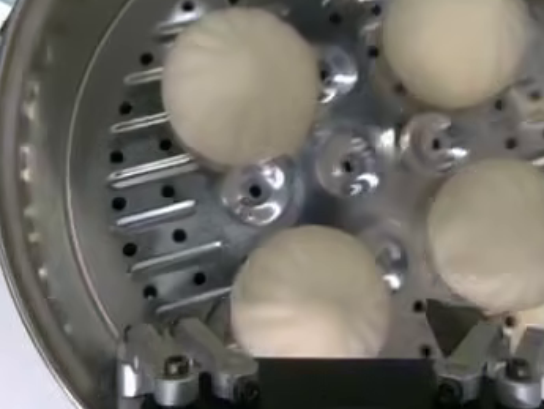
Q1. In terms of depth, which comes first from the camera: the spot at 78,43 or the spot at 232,400? Answer in a sentence.
A1. Comparing the spot at 78,43 with the spot at 232,400, the nearer to the camera is the spot at 232,400.

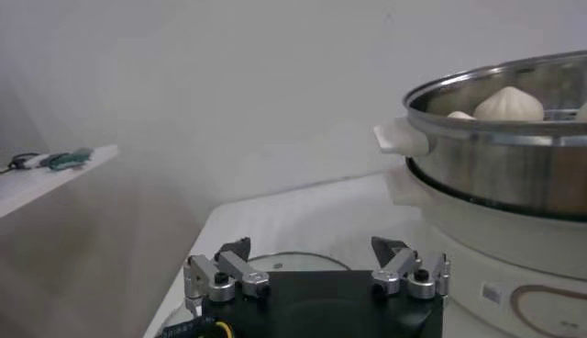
Q2. In terms of depth, which comes first from the camera: the spot at 132,203 or the spot at 435,154? Answer in a sentence.
A2. Comparing the spot at 132,203 with the spot at 435,154, the nearer to the camera is the spot at 435,154.

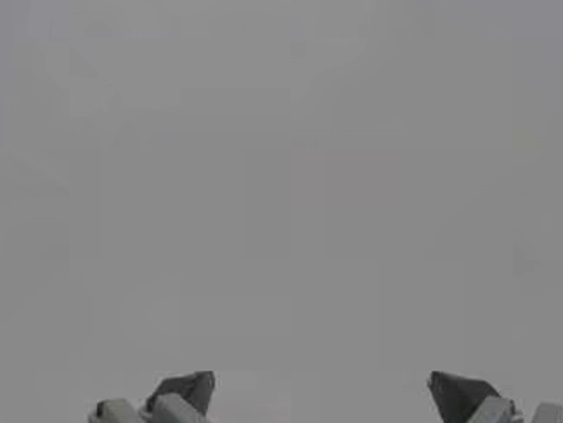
Q3. In terms of depth, which comes first from the camera: the spot at 541,77 or the spot at 108,146? Answer in a sentence.
A3. Comparing the spot at 541,77 with the spot at 108,146, the nearer to the camera is the spot at 541,77.

